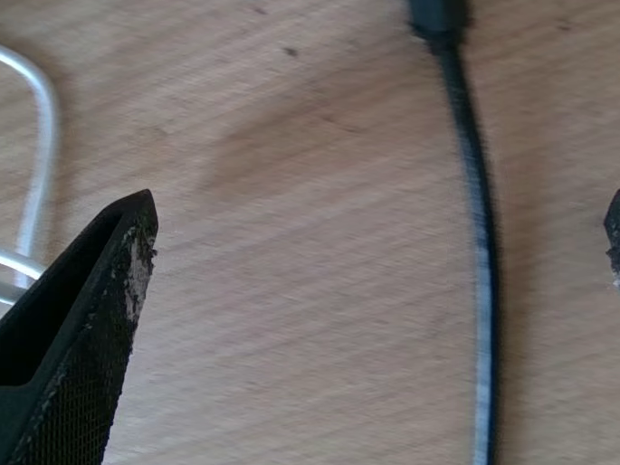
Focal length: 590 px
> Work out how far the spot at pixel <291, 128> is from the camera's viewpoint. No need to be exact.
From the lens, the spot at pixel <291, 128> is about 136 mm away.
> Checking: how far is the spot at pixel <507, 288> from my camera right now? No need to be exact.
The estimated depth of the spot at pixel <507, 288> from the camera is 131 mm.
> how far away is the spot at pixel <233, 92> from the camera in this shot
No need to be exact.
The spot at pixel <233, 92> has a depth from the camera of 137 mm.
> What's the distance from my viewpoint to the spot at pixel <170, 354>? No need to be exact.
Looking through the camera, the spot at pixel <170, 354> is about 153 mm away.
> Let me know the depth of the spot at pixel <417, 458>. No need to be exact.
The estimated depth of the spot at pixel <417, 458> from the camera is 144 mm.
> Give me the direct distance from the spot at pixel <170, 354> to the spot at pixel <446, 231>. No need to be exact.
The spot at pixel <170, 354> and the spot at pixel <446, 231> are 77 mm apart.
